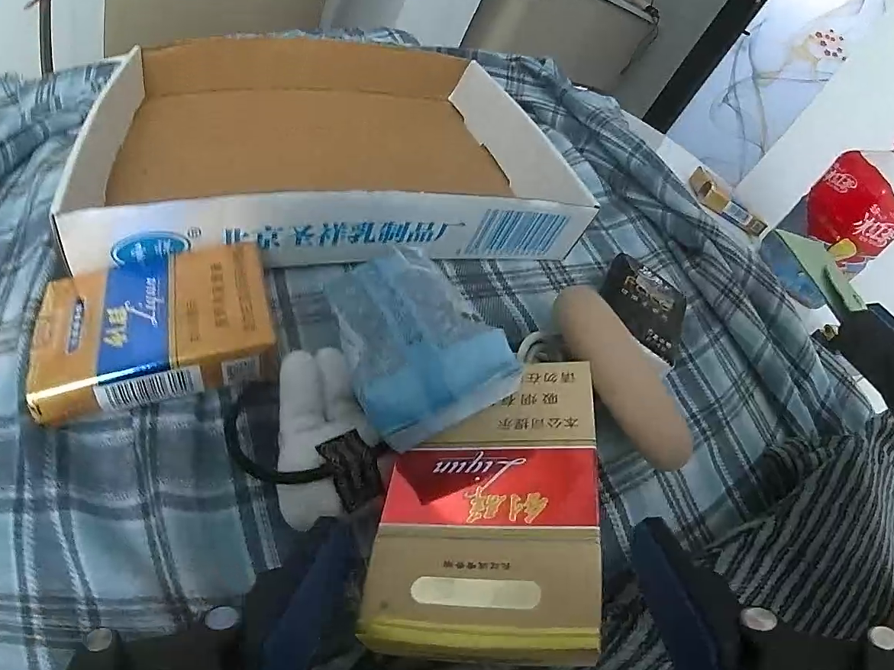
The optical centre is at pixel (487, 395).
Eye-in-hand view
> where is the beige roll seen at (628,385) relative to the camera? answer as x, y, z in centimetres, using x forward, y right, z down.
(14.0, 4.2, -0.4)
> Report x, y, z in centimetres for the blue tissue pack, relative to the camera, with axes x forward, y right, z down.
(11.7, -1.7, -0.9)
